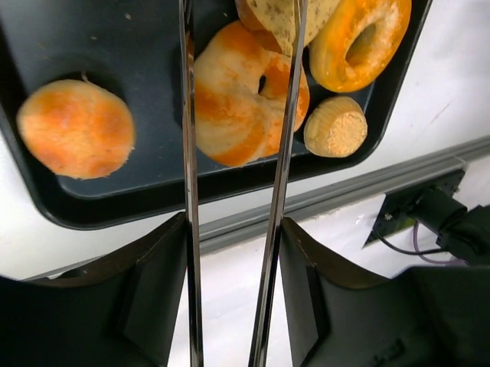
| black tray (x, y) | (123, 202) |
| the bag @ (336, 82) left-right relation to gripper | Not in this picture |
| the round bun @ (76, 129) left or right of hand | Left |
